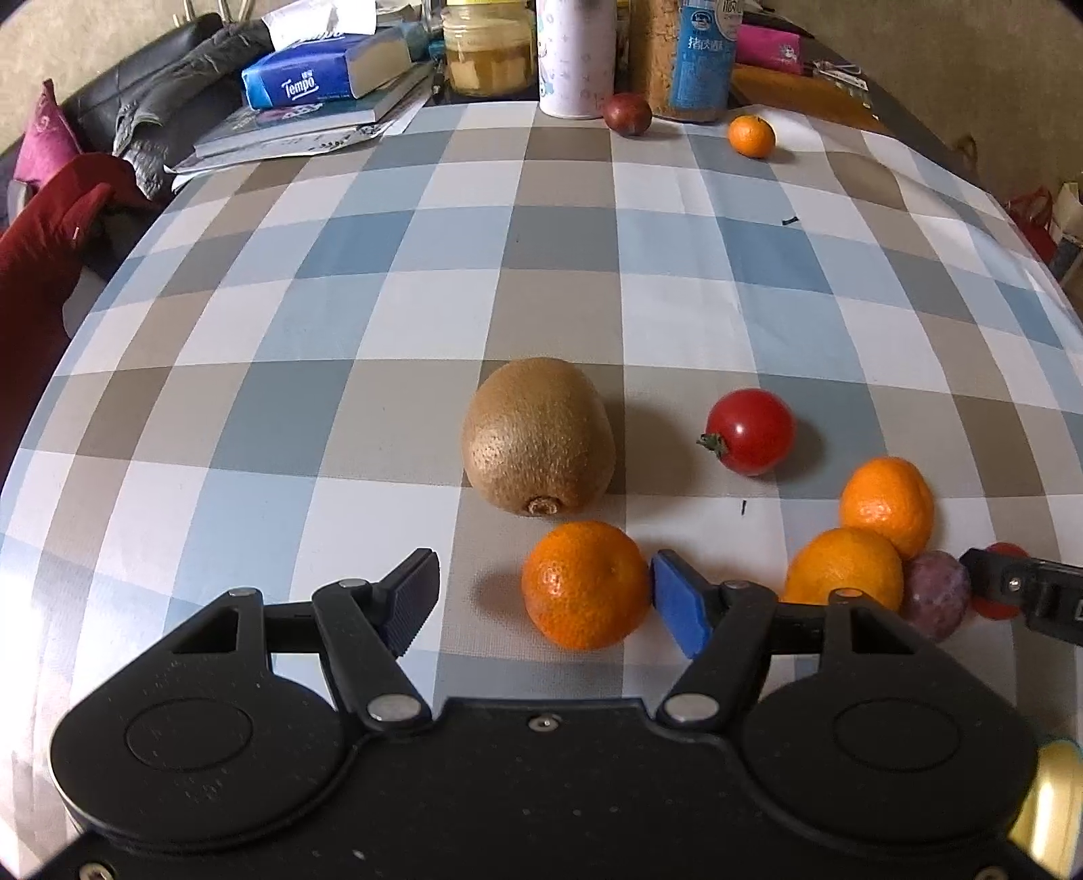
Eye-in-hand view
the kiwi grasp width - 2 inches.
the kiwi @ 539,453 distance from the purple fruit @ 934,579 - 6 inches.
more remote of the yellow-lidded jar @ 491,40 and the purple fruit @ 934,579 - The yellow-lidded jar.
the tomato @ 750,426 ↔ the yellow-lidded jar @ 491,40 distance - 16 inches.
